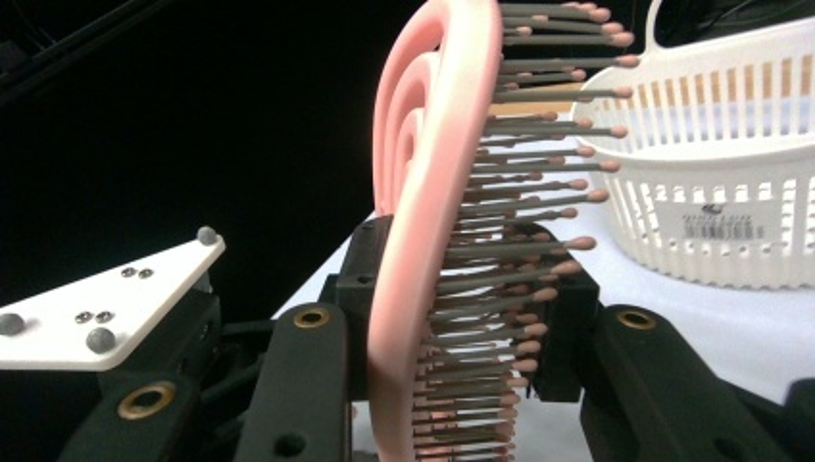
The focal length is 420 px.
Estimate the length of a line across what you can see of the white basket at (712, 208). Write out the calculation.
True span ≈ 14.1 cm
Edges: (692, 45), (692, 280)
Span in the image = 280 − 45 = 235 px
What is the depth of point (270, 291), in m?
1.118
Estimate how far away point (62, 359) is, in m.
0.127
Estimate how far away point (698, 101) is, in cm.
26.8
